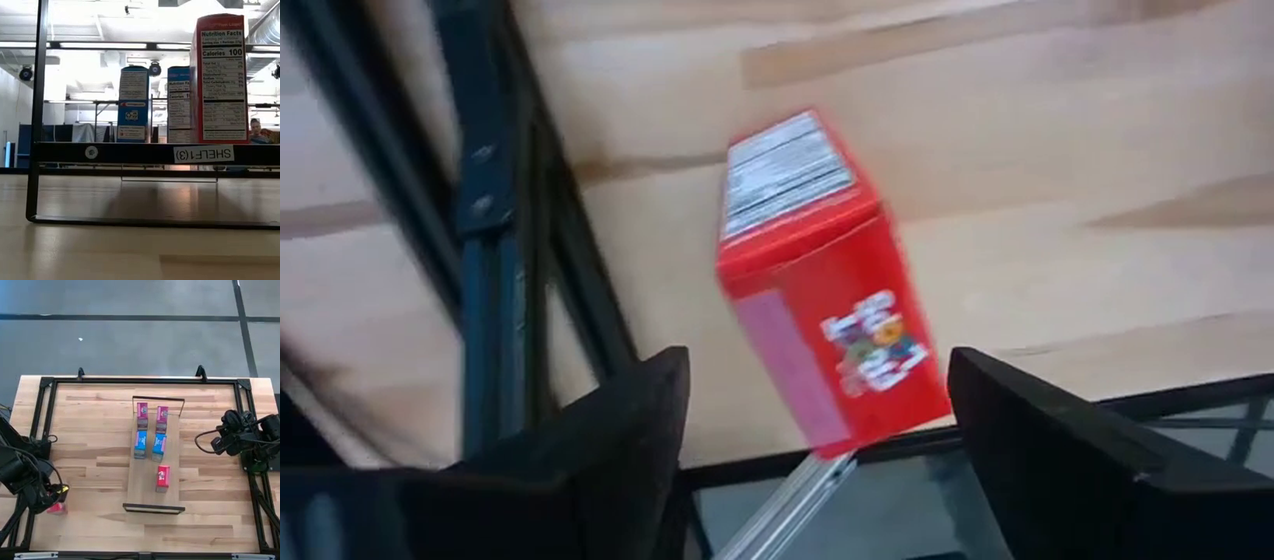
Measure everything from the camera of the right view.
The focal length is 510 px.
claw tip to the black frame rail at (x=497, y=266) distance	12.5 centimeters
